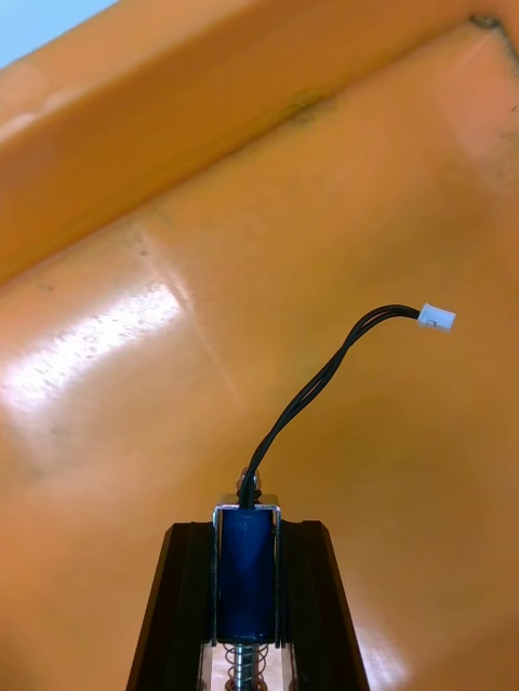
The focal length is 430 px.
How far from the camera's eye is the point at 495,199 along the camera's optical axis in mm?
158

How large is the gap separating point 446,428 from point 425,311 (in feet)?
0.150

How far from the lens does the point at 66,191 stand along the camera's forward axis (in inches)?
4.92

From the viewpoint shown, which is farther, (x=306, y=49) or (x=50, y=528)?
(x=50, y=528)

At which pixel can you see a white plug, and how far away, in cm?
(437,317), 16.0 cm

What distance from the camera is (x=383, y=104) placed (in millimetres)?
157

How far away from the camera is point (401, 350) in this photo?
0.161m

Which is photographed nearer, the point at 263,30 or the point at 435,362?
the point at 263,30

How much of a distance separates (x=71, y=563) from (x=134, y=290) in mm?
110

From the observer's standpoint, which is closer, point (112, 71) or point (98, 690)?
point (112, 71)

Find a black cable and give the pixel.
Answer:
(313, 393)

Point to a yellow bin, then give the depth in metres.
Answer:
(324, 193), 0.159 metres

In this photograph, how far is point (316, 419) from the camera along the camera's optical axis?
0.534ft

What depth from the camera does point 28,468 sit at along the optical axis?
0.164m

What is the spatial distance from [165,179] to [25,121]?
6.1cm

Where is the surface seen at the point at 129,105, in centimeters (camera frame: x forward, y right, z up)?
(10.5, -3.0, 5.7)

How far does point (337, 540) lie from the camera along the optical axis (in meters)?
0.165

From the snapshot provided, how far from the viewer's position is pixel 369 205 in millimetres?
159

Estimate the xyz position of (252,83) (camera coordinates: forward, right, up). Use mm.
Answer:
(124, 1, 74)

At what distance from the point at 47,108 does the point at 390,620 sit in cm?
20.6
